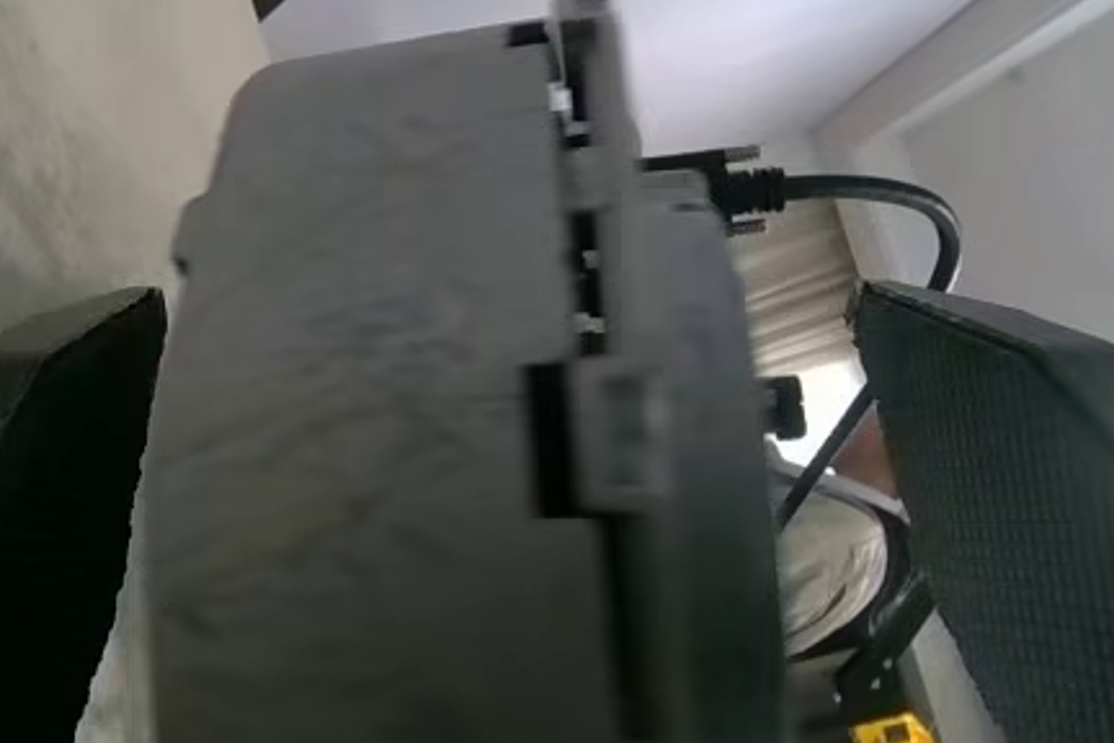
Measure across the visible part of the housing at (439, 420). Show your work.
Actual span ≈ 4.8 cm
Opposite edges: (153, 420), (762, 420)
Span in the image = 762 - 153 = 609 px
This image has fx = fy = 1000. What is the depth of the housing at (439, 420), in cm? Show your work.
Distance = focal length · actual span / span in the image = 1000 · 4.8 / 609 = 7.9 cm
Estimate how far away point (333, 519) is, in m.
0.07
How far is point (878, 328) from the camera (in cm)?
9.5
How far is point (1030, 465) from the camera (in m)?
0.07
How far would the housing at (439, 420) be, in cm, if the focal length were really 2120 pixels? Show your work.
Distance = focal length · actual span / span in the image = 2120 · 4.8 / 609 = 16.7 cm
